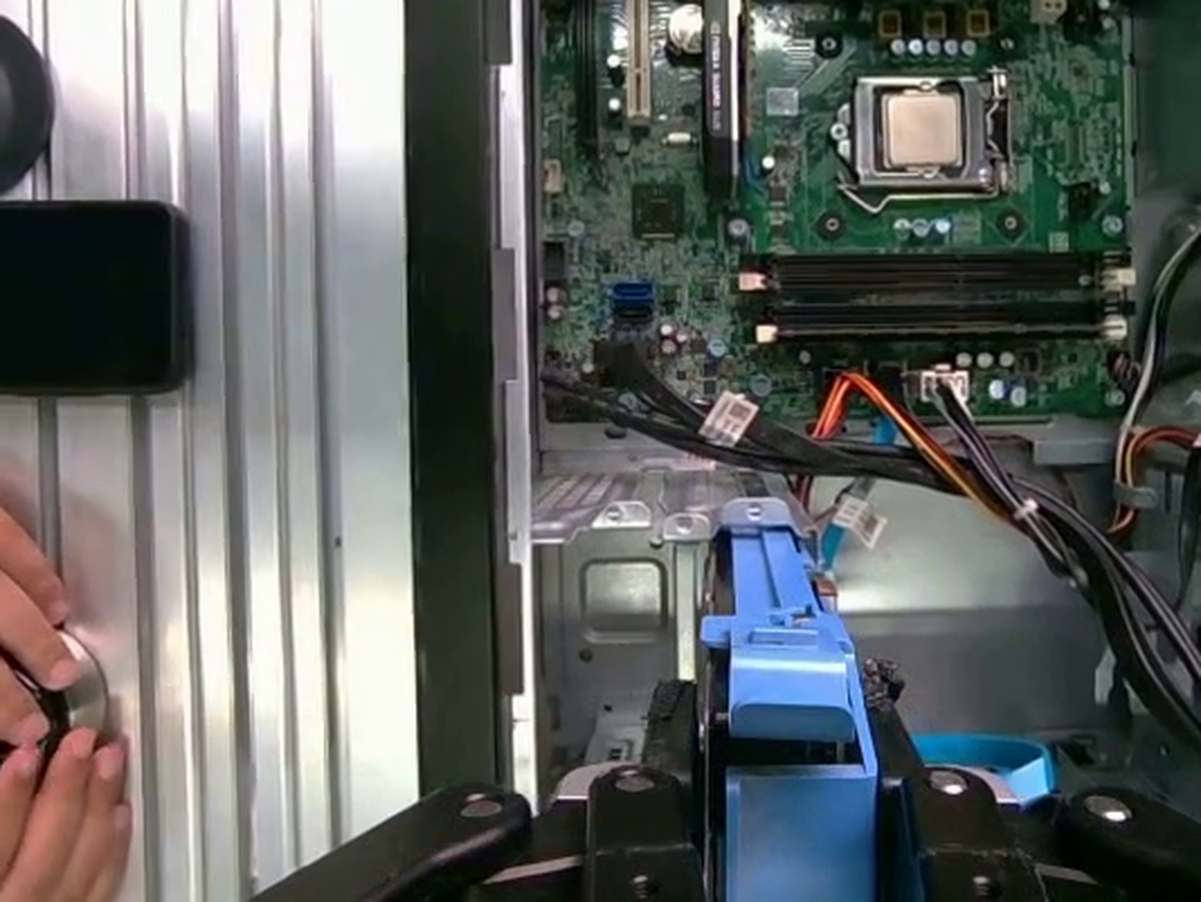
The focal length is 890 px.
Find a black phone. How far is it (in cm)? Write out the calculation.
Position in the image: (93, 271)
Edge pixels: (96, 201), (96, 394)
Apparent size = 394 − 201 = 193 px
Physical size ≈ 8.0 cm
Depth = focal length × physical size / apparent size = 890 × 8.0 / 193 = 36.9 cm
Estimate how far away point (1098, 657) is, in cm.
38.9
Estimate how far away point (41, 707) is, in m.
0.351
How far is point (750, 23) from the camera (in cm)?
36.6
